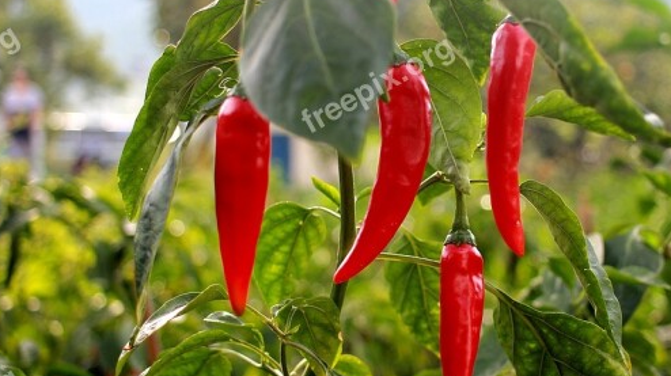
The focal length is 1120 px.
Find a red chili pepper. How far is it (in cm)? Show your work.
Position in the image: (508, 126)
Opposite edges: (508, 246), (511, 18)
Span in pixels = √((511 − 508)² + (246 − 18)²) = 228 px
Physical span ≈ 8.3 cm
Distance = focal length × physical span ÷ span in pixels = 1120 × 8.3 ÷ 228 = 40.8 cm
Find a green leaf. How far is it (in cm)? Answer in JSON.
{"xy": [174, 92], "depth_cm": 42.1}
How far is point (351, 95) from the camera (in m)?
0.317
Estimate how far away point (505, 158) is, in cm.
41.0
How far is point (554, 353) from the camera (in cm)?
45.2
